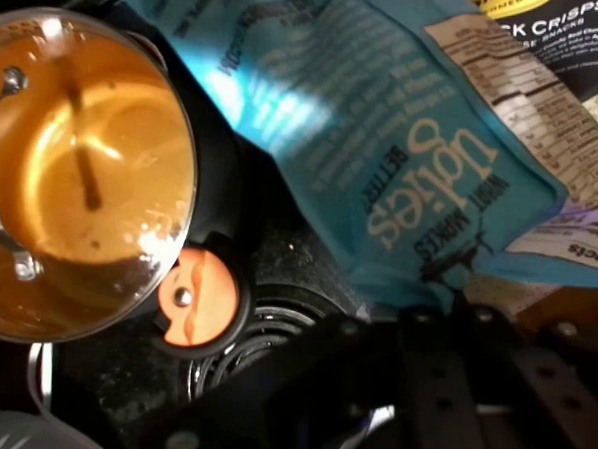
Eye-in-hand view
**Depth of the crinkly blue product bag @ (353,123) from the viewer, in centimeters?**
13.6cm

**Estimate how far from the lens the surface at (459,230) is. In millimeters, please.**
125mm

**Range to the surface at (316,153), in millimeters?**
139mm

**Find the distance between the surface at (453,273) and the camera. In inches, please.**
4.9in

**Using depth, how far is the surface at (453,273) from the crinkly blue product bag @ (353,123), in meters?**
0.047m

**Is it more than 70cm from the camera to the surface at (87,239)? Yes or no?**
no

